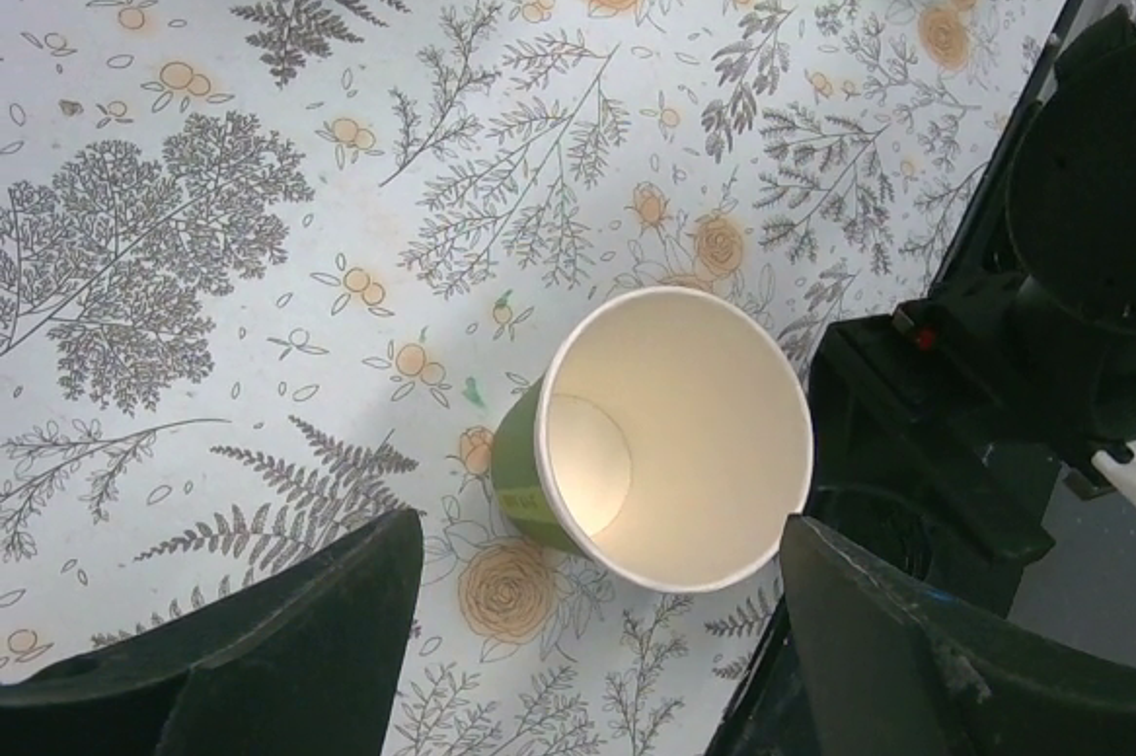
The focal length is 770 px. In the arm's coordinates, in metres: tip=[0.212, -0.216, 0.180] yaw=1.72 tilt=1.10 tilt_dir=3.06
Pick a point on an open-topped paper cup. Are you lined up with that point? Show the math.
Open-topped paper cup: pixel (655, 456)
Spot straight below the gripper: (435, 553)
Offset right in the image ≈ 0.080 m
Offset up in the image ≈ 0.039 m
Image right, in the arm's axes = (cos(yaw), sin(yaw)) = (cos(1.72), sin(1.72)) = (-0.149, 0.989)
Image up, in the arm's axes = (-sin(yaw), cos(yaw)) = (-0.989, -0.149)
Move = offset right * image right + offset up * image up = 0.080 * (-0.149, 0.989) + 0.039 * (-0.989, -0.149) = (-0.050, 0.073) m
Goal = tip + move = (0.212, -0.216) + (-0.050, 0.073) = (0.162, -0.143) m
Distance to move = sqrt((-0.050)^2 + 0.073^2) = 0.088 m
Lined up (within 0.02 m)? 0.088 >= 0.02, so no
